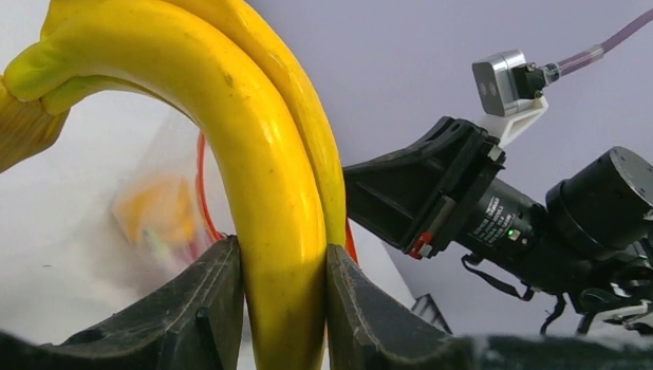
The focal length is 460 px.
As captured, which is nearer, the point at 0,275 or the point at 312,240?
the point at 312,240

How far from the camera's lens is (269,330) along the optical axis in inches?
5.10

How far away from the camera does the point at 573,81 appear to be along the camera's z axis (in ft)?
2.478

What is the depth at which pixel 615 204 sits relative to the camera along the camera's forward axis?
29.4 centimetres

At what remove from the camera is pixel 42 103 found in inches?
6.09

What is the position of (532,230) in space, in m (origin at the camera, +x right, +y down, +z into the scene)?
(0.143, 0.032, 0.328)

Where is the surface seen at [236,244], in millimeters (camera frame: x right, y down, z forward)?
(-26, 17, 131)

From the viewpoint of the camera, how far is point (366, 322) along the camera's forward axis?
0.266ft

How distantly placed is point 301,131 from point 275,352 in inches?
2.58

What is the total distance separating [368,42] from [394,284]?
1.497 feet

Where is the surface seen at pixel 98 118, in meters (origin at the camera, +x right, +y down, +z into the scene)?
(-0.267, -0.078, 0.522)

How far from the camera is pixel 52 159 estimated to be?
1.482ft

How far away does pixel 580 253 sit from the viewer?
1.072 ft

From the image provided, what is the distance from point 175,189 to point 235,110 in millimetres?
417

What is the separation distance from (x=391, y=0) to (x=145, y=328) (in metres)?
0.862

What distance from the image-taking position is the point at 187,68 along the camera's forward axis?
4.94 inches

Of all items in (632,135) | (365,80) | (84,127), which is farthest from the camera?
(365,80)

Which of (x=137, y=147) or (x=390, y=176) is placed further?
(x=137, y=147)

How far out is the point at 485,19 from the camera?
0.785 m

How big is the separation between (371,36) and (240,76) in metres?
0.794

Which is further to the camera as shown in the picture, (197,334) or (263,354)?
(263,354)

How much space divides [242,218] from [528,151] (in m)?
0.771

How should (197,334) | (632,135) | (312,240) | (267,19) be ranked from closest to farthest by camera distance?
(197,334), (312,240), (632,135), (267,19)
